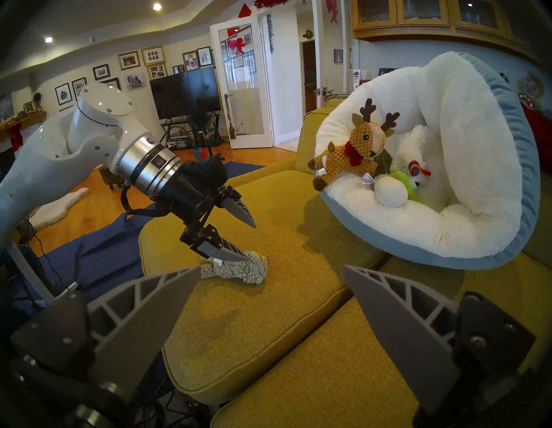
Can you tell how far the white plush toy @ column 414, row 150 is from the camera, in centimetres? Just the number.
43
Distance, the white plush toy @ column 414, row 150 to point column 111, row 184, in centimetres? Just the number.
357
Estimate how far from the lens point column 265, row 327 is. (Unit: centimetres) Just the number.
34
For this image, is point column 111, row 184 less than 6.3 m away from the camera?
yes
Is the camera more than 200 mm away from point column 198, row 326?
yes
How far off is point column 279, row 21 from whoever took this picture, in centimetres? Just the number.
272
